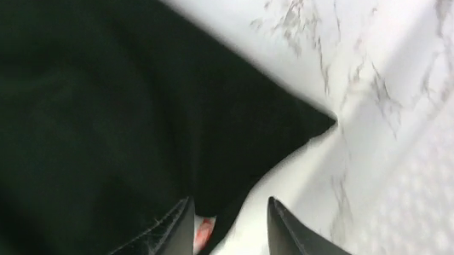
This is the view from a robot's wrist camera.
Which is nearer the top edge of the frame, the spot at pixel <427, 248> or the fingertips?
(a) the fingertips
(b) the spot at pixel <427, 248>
(a) the fingertips
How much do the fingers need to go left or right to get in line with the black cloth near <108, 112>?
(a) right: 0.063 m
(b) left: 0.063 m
(b) left: 0.063 m
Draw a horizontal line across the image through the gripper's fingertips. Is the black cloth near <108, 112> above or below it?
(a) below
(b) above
(b) above
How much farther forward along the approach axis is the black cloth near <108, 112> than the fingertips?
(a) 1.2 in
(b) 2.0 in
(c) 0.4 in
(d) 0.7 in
(b) 2.0 in
